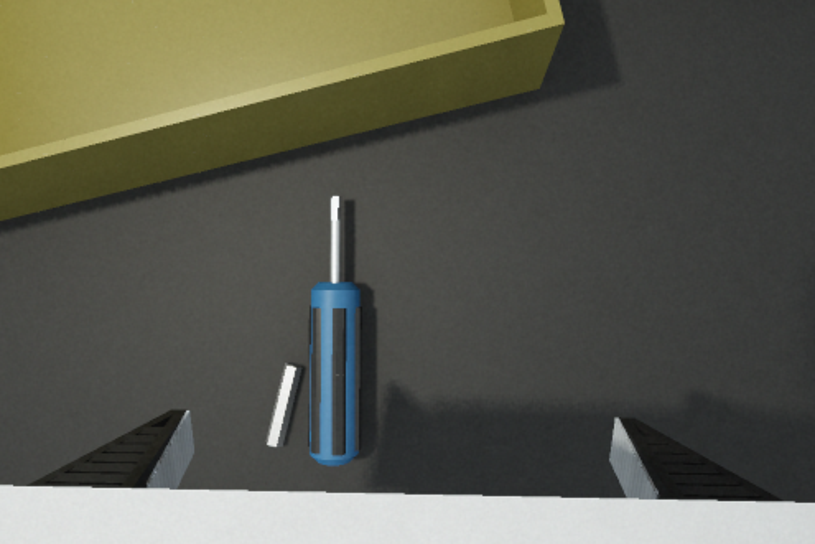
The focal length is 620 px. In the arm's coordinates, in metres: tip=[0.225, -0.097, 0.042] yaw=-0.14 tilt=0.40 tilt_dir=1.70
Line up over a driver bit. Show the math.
Driver bit: at (284, 404)
Where the gripper would land: (428, 367)
Error right in the image ≈ -0.060 m
Error up in the image ≈ -0.016 m
Image right, in the arm's axes = (cos(yaw), sin(yaw)) = (cos(-0.14), sin(-0.14)) = (0.990, -0.140)
Image up, in the arm's axes = (-sin(yaw), cos(yaw)) = (0.140, 0.990)
Move = error right × image right + error up × image up = -0.060 × (0.990, -0.140) + (-0.016) × (0.140, 0.990) = (-0.062, -0.007) m
Goal = tip + move = (0.225, -0.097) + (-0.062, -0.007) = (0.163, -0.104) m
Distance to move = √((-0.062)² + (-0.007)²) = 0.062 m
Already lined up (within 0.02 m)? 0.062 ≥ 0.02, so no
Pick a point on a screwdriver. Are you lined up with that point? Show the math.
Screwdriver: at (335, 360)
Where the gripper would land: (428, 367)
Error right in the image ≈ -0.035 m
Error up in the image ≈ 0.006 m
Image right, in the arm's axes = (cos(yaw), sin(yaw)) = (cos(-0.14), sin(-0.14)) = (0.990, -0.140)
Image up, in the arm's axes = (-sin(yaw), cos(yaw)) = (0.140, 0.990)
Move = error right × image right + error up × image up = -0.035 × (0.990, -0.140) + 0.006 × (0.140, 0.990) = (-0.034, 0.011) m
Goal = tip + move = (0.225, -0.097) + (-0.034, 0.011) = (0.191, -0.086) m
Distance to move = √((-0.034)² + 0.011²) = 0.036 m
Lined up (within 0.02 m)? 0.036 ≥ 0.02, so no
